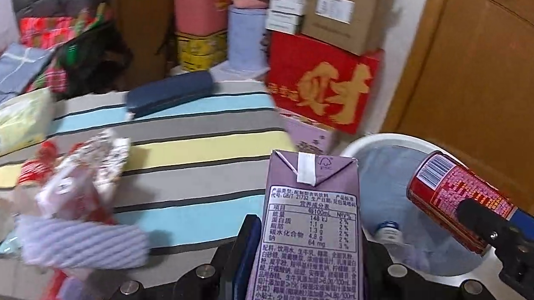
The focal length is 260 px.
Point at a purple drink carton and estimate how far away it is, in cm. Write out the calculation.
Pixel: (312, 190)
Edges: (260, 239), (362, 249)
Apparent size = √((362 - 260)² + (249 - 239)²) = 102 px
True size ≈ 3.4 cm
Distance = focal length × true size / apparent size = 260 × 3.4 / 102 = 8.7 cm
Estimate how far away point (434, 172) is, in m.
0.178
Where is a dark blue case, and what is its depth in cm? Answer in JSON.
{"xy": [170, 94], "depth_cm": 33.4}
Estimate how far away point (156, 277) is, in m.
0.169
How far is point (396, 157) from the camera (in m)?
0.380
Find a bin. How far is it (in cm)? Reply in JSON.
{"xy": [374, 144], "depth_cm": 35.5}
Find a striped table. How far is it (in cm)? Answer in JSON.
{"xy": [203, 153], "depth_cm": 28.6}
